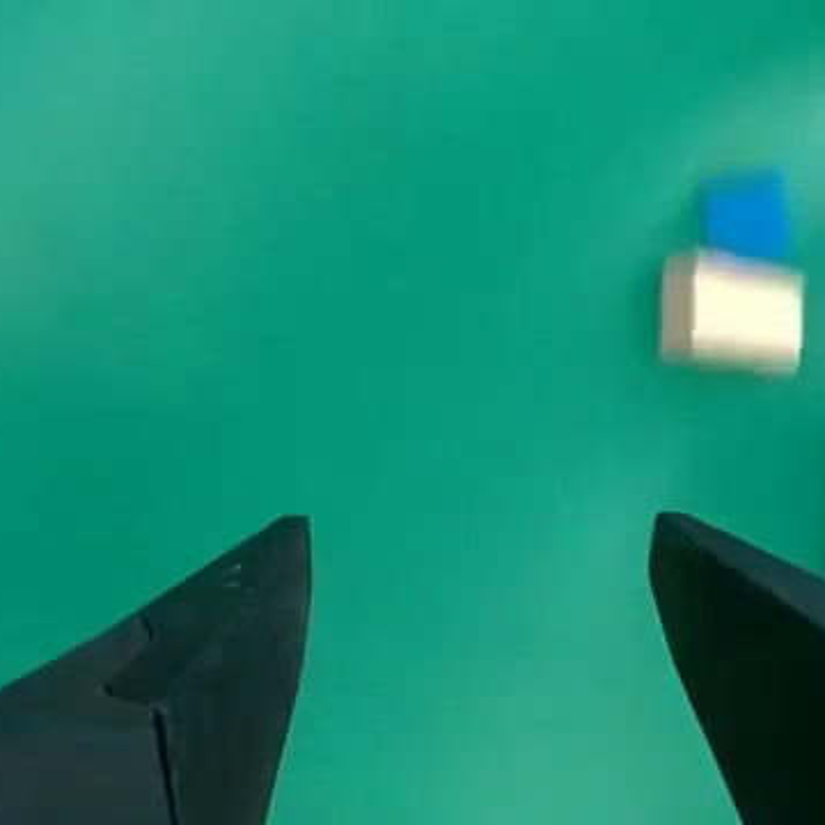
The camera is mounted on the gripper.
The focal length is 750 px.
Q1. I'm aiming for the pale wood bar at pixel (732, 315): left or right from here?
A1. right

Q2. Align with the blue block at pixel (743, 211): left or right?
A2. right

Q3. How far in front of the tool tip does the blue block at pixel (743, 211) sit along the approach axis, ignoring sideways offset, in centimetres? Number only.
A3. 19.1

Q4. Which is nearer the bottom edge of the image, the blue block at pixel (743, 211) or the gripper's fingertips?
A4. the gripper's fingertips

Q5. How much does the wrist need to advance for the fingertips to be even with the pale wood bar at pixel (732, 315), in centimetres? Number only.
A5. 16.4

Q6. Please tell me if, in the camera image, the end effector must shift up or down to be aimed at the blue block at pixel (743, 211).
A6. up

